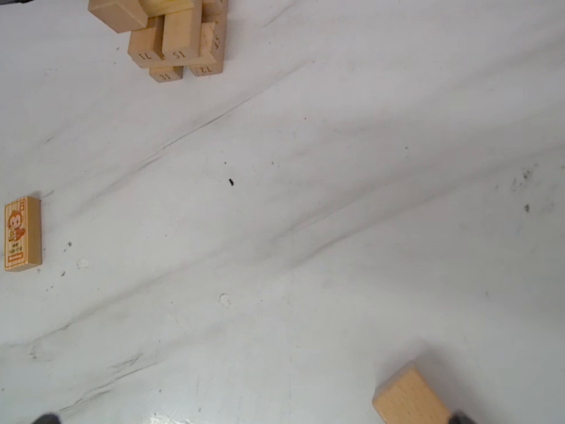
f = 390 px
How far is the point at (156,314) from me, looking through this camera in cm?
Approx. 29.3 cm.
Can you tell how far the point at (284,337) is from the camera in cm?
Approx. 26.4 cm.
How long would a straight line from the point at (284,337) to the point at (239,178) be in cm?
Approx. 11.4 cm.
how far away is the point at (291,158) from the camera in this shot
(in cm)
Approx. 28.8 cm.
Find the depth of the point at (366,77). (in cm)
Approx. 28.4 cm.
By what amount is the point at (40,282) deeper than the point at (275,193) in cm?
Approx. 4.6 cm.
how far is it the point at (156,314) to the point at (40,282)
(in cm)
Approx. 12.7 cm.
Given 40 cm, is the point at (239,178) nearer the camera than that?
Yes.
